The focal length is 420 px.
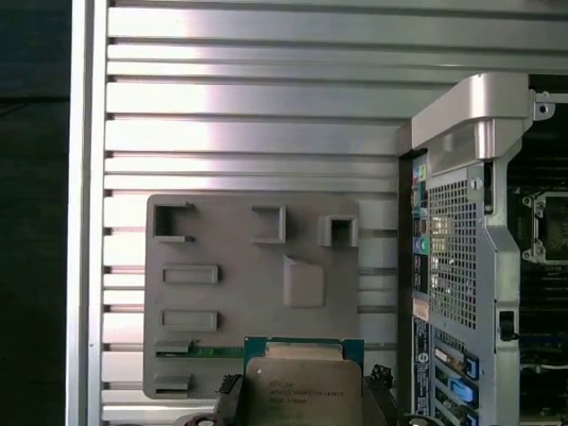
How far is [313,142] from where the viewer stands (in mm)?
444

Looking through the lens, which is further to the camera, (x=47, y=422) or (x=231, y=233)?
(x=47, y=422)

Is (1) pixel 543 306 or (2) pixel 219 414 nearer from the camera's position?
(2) pixel 219 414

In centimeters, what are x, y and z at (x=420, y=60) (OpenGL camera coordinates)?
(14.6, 16.3, -45.4)

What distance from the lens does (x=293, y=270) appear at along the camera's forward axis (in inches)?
11.51

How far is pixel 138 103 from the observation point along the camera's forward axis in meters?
0.438

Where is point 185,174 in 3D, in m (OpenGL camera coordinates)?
(-0.103, 0.039, -0.437)

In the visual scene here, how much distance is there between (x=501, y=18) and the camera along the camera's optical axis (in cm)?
45.9

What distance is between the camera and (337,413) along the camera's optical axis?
0.494 ft

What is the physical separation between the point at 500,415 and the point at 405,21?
383 millimetres

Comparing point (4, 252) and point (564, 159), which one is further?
point (4, 252)

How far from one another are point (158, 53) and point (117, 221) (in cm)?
18.0

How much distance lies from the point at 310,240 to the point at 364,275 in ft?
0.226

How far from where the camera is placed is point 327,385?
0.496 feet

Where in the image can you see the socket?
[567, 225]

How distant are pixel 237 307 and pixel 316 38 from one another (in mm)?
293

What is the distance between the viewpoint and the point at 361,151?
44.7 centimetres

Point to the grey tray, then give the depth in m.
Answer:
[257, 274], 0.428 m

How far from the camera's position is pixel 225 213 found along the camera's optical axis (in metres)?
0.431
